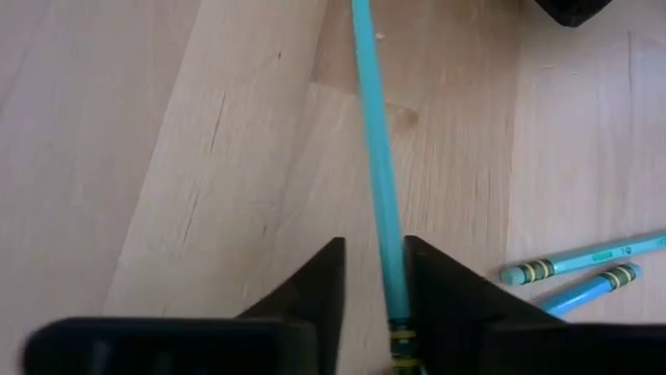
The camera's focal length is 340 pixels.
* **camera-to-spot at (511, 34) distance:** 16 centimeters
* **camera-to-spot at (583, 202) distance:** 15 centimeters
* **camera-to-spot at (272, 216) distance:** 12 centimeters
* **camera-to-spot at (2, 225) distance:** 10 centimeters
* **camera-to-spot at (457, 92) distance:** 15 centimeters
